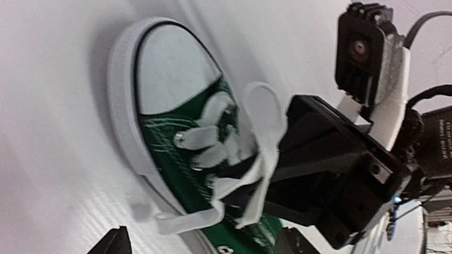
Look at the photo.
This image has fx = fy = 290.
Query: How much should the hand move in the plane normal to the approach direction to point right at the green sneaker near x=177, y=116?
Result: 1.7 cm to the left; 0.8 cm up
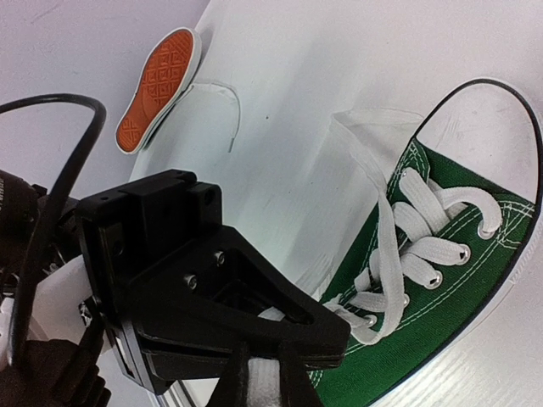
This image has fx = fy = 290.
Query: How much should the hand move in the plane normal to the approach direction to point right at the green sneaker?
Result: 7.5 cm to the right; 2.2 cm up
